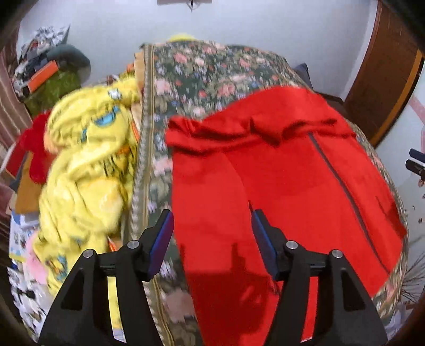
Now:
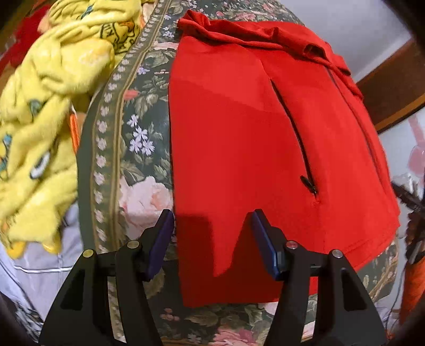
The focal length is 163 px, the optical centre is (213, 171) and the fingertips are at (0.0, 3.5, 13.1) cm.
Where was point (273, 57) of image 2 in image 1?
[252, 155]
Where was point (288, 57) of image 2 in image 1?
[267, 148]
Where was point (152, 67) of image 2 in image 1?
[158, 202]
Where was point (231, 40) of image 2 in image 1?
[213, 147]
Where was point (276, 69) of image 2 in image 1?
[256, 174]
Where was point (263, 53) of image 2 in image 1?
[243, 153]
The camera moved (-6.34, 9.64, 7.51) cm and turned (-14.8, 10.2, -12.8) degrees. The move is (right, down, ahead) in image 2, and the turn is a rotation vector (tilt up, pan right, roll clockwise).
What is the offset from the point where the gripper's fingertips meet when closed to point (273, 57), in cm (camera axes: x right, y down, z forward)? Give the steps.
In image 1: (252, 155)
Lens distortion: too large to triangulate
Depth by eye ≈ 19.6 cm
Right of the camera ≈ 9.4 cm
Down from the camera ≈ -17.7 cm
From the fingertips = (right, down, depth) − fingertips = (9.4, -17.7, 19.6) − (0.0, 3.5, 13.1) = (9.4, -21.2, 6.5) cm
Would the fingertips close on that exact spot? no
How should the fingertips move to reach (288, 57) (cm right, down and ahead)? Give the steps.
In image 1: (267, 148)
Lens distortion: too large to triangulate
Depth by eye ≈ 20.0 cm
Right of the camera ≈ 12.5 cm
Down from the camera ≈ -18.7 cm
From the fingertips = (right, down, depth) − fingertips = (12.5, -18.7, 20.0) − (0.0, 3.5, 13.1) = (12.5, -22.2, 6.9) cm
Would the fingertips close on that exact spot? no
